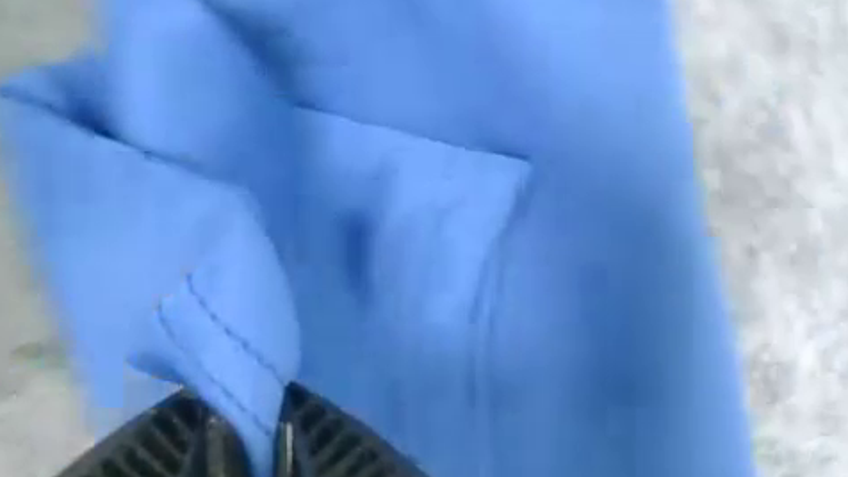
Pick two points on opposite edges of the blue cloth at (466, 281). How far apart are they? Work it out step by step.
Real size: about 12.7 cm
Endpoints: (73, 359), (705, 234)
Size in pixels = sqrt((705 - 73)^2 + (359 - 234)^2) = 644 px
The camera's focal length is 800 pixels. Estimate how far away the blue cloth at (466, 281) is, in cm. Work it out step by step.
Distance = focal length * real size / size in pixels = 800 * 12.7 / 644 = 15.8 cm
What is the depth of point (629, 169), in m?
0.158
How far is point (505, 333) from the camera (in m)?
0.158
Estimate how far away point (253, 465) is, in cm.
12.8
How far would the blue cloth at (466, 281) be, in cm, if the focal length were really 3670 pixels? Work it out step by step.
Distance = focal length * real size / size in pixels = 3670 * 12.7 / 644 = 72.4 cm
